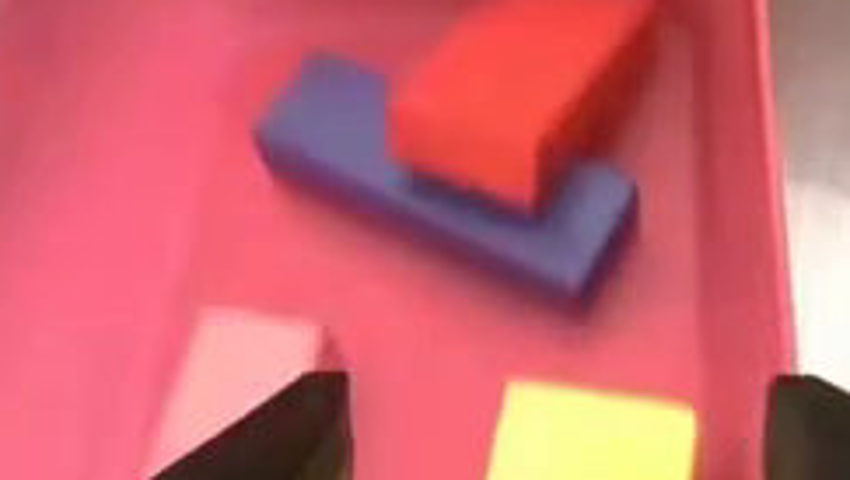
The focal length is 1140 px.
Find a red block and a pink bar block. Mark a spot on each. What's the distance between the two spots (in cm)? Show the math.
Red block: pixel (501, 106), depth: about 20.1 cm
Pink bar block: pixel (253, 348), depth: about 20.0 cm
Gap across the image: about 6.1 cm
Depth gap = 20.1 - 20.0 = 0.1 cm
Total distance = sqrt(gap across the image^2 + depth gap^2) = sqrt(6.1^2 + 0.1^2) = 6.1 cm
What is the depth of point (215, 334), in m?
0.204
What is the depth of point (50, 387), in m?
0.191
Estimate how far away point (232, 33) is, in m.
0.254
